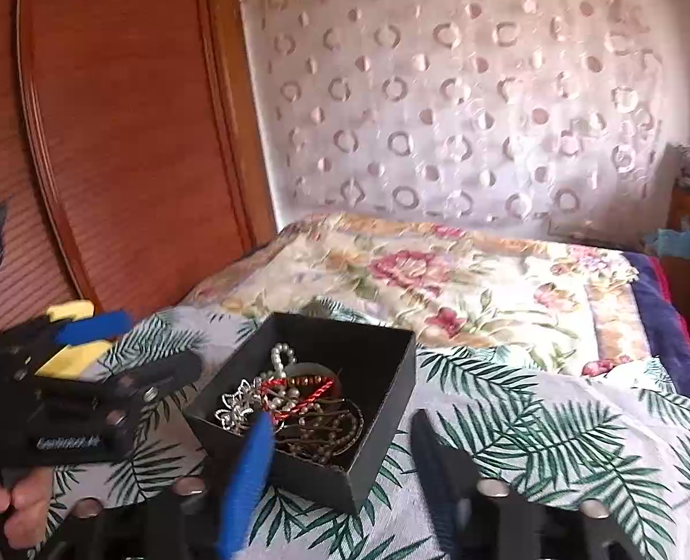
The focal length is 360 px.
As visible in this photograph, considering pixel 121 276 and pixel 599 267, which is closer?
pixel 121 276

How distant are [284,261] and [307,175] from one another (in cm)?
125.4

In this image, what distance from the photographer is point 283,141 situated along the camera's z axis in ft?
7.174

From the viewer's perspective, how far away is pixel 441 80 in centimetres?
166.4

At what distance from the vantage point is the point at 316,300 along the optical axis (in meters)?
0.968

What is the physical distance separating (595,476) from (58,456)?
1.032 feet

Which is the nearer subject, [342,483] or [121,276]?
[342,483]

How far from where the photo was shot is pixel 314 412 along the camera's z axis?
0.801 ft

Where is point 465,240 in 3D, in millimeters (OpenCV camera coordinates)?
(443, -156, 1266)

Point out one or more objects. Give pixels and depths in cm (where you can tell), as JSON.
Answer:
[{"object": "box", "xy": [383, 403], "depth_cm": 20.2}, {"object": "wooden wardrobe", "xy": [53, 143]}]

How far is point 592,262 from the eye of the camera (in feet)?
3.371

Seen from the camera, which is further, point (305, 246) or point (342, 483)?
point (305, 246)

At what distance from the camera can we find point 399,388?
0.758ft

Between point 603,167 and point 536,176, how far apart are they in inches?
15.91

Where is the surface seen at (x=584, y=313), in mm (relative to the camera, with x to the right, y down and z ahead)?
(648, 66, 805)

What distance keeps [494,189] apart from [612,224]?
72.5cm

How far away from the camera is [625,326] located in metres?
0.724

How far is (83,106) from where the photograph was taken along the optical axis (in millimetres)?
687
